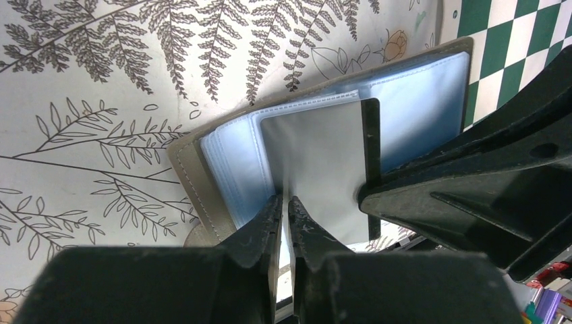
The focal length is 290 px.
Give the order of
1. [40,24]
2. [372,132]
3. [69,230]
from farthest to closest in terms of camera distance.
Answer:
[372,132], [69,230], [40,24]

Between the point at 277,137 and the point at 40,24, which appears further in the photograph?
the point at 277,137

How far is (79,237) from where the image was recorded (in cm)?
11.1

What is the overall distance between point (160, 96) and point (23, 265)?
79mm

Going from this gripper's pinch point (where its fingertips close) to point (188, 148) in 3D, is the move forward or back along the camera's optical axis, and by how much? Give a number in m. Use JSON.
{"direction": "back", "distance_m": 0.031}

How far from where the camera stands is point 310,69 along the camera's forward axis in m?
0.141

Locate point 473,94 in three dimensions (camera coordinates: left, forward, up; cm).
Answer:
(-14.9, 22.9, 5.6)

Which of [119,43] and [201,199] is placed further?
[201,199]

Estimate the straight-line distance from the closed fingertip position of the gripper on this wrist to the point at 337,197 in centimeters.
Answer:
2.9

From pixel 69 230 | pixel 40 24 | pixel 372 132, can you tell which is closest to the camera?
pixel 40 24

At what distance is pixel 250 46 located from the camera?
0.399 feet

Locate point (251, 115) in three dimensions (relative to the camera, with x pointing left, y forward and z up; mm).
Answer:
(15, 127, 22)

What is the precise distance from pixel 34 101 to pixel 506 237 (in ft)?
0.668

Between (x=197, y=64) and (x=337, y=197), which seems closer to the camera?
(x=197, y=64)

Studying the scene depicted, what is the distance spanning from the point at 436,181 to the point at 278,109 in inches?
3.14

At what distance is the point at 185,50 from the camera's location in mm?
109

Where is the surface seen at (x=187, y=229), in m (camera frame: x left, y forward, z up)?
(0.047, 0.135, -0.030)

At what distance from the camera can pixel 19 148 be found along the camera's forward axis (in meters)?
0.093

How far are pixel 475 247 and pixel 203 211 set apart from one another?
13.8cm

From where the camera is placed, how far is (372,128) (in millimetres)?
134

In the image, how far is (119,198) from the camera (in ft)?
0.374

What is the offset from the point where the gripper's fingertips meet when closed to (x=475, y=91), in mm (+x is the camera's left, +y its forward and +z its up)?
(-152, 80, 77)

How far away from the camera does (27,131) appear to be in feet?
0.302

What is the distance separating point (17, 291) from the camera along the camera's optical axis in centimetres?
10.6

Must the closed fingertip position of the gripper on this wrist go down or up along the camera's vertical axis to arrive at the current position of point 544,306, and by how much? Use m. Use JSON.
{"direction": "down", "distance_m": 0.337}

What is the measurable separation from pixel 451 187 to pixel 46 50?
165 millimetres

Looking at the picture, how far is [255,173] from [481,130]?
0.111 meters
